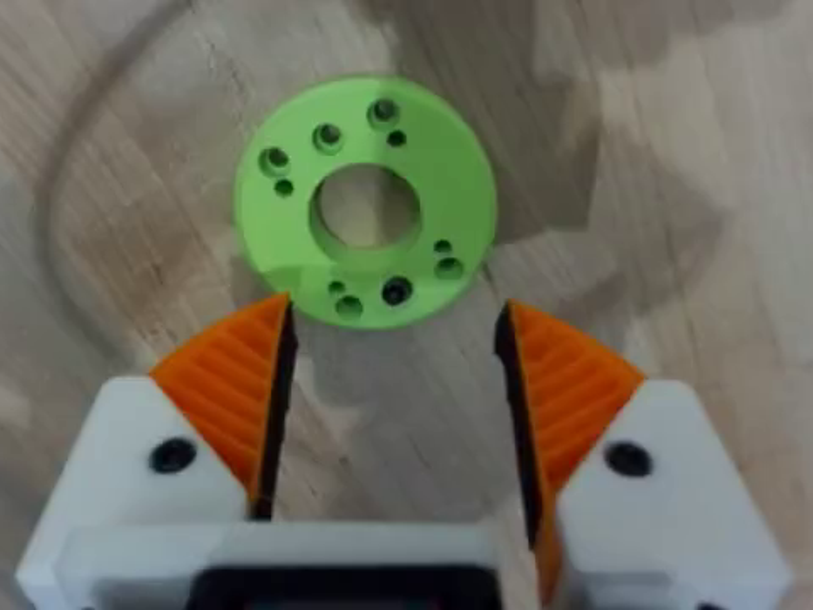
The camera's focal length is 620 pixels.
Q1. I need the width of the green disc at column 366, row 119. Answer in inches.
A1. approximately 3.4 in

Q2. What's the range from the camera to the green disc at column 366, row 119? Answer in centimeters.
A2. approximately 19.3 cm

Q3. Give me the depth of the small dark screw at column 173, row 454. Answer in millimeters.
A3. approximately 146 mm

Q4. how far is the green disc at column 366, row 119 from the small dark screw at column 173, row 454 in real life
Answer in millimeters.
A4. approximately 113 mm

